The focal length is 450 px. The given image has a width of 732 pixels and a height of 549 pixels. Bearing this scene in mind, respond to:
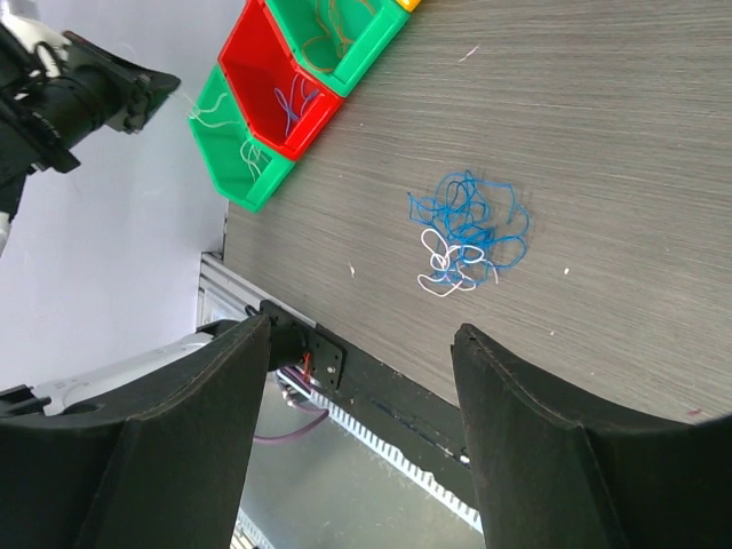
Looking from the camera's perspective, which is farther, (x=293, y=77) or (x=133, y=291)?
(x=133, y=291)

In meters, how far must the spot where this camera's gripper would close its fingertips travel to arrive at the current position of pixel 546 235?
0.329

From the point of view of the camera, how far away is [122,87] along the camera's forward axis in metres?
0.482

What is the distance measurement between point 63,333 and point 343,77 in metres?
0.622

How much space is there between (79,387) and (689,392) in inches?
22.50

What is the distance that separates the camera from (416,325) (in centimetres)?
54.1

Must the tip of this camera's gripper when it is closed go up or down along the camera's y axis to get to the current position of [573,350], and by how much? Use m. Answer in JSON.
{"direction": "down", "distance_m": 0.054}

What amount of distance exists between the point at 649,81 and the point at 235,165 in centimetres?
55.2

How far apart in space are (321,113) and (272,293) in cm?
30.6

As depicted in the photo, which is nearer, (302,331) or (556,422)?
(556,422)

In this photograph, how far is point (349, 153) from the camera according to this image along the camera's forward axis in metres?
0.581

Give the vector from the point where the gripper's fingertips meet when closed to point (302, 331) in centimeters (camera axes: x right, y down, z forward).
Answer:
(-9.5, 6.8, 52.7)

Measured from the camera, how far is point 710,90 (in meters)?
0.330

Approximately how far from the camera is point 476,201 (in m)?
0.469

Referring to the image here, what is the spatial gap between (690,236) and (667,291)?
1.84 inches

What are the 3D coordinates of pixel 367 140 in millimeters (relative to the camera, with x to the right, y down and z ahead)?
(0, -167, 559)

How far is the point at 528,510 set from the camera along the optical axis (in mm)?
80

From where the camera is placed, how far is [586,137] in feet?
1.282

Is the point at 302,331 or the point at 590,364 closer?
the point at 590,364

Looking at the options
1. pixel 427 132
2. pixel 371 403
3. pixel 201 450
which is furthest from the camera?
pixel 371 403

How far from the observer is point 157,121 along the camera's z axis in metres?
0.732

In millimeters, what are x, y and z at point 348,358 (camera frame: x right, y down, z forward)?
(-27, 118, 625)

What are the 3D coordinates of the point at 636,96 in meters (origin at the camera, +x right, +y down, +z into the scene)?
(0.219, -0.145, 0.362)

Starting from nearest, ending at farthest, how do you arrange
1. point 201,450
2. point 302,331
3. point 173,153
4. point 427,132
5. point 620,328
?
point 201,450, point 620,328, point 427,132, point 302,331, point 173,153

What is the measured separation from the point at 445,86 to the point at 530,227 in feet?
0.583

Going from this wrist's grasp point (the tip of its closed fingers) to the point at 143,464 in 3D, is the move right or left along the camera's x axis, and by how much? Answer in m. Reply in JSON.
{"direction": "left", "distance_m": 0.031}

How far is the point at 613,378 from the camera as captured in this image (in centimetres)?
39.8
